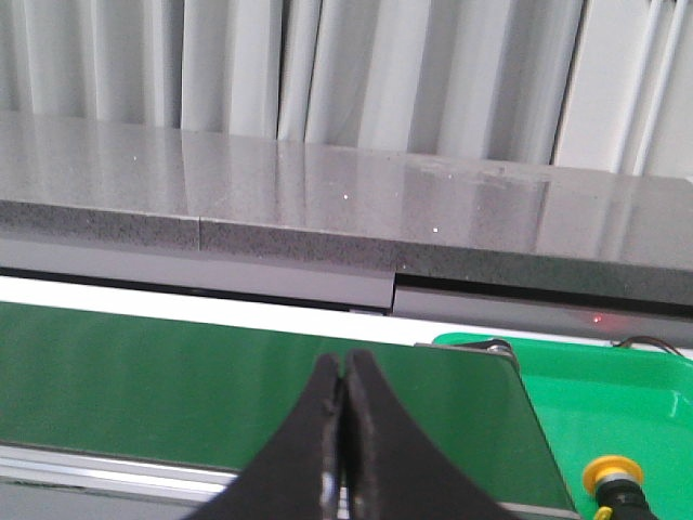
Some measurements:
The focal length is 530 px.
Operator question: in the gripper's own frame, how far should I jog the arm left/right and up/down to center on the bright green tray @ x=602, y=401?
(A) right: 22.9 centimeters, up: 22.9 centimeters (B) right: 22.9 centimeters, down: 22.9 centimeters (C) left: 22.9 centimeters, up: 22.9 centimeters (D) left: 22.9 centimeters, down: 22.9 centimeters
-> (B)
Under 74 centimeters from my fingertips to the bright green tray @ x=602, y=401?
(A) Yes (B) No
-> (A)
